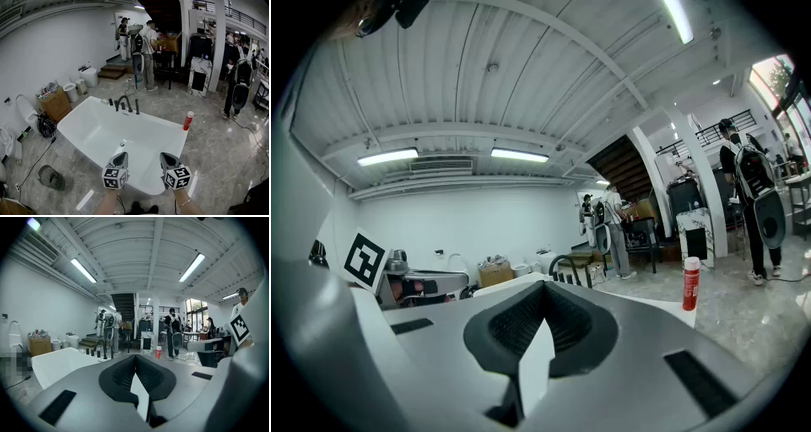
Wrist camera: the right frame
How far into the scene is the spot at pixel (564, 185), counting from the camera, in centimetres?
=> 636.0 centimetres
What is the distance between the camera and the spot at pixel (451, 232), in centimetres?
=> 363.7 centimetres
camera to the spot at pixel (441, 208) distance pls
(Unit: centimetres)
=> 365.5 centimetres
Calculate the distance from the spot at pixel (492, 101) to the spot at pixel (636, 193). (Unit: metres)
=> 6.611 metres
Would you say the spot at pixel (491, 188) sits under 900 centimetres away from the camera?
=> yes
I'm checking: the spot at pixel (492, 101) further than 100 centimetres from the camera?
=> yes
